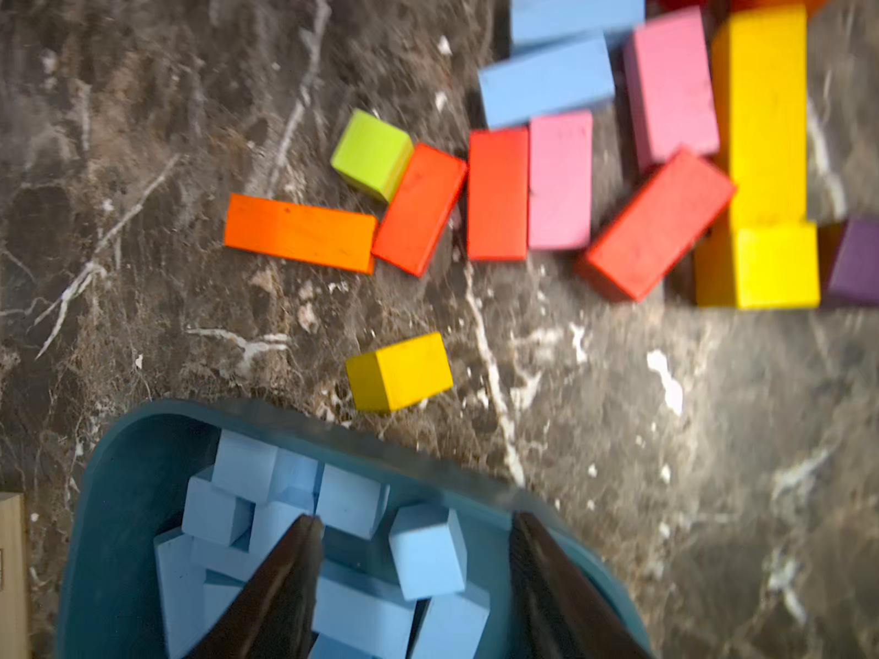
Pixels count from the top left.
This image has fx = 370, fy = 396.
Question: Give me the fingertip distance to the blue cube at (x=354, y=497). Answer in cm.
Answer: 9.4

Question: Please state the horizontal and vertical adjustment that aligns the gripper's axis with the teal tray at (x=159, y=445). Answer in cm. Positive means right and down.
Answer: (-13.2, 5.6)

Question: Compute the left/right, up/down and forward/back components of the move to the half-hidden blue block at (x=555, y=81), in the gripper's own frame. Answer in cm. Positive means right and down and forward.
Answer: (7.2, -10.4, 14.7)

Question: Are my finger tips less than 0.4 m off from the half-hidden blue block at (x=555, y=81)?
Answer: yes

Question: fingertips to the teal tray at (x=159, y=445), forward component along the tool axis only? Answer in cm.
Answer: 8.5

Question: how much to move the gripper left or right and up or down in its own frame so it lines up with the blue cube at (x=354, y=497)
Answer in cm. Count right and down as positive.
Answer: (-2.7, 6.6)

